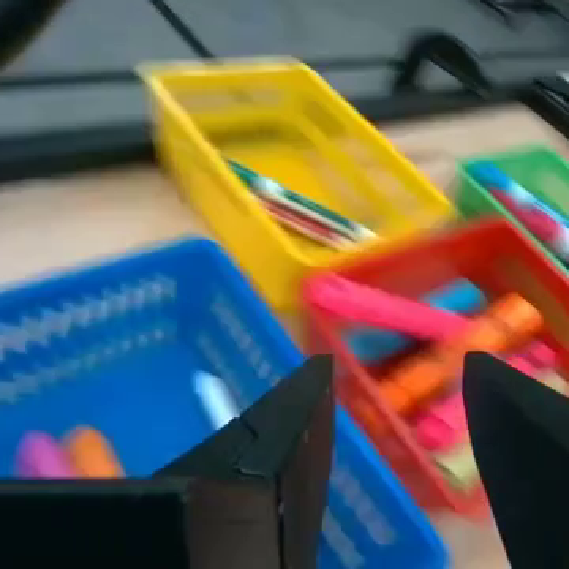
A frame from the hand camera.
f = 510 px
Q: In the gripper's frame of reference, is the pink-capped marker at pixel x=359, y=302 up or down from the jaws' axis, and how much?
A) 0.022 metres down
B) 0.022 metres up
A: A
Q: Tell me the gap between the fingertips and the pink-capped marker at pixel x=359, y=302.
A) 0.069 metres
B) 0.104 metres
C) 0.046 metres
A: B
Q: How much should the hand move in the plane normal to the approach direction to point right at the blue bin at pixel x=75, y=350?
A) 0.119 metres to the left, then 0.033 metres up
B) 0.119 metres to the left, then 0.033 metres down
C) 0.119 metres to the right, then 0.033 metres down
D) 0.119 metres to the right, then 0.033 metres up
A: B
